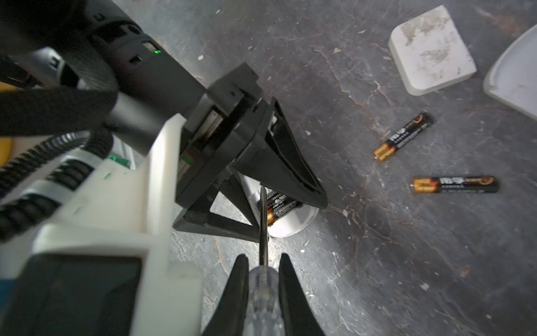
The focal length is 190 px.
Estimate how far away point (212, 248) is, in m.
0.20
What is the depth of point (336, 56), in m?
0.17
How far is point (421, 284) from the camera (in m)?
0.13
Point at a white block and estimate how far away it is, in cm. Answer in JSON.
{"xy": [431, 55], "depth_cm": 13.6}
